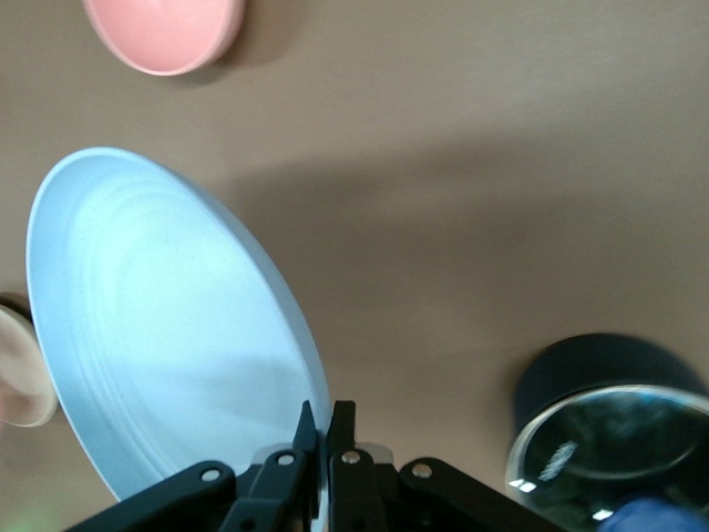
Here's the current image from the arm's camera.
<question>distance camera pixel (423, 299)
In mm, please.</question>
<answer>404mm</answer>
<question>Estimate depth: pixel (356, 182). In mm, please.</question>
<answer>388mm</answer>
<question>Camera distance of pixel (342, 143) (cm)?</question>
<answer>38.0cm</answer>
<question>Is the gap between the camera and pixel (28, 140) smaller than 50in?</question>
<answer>Yes</answer>
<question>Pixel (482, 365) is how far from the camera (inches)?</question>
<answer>16.0in</answer>
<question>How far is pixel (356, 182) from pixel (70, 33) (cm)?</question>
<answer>32.9cm</answer>
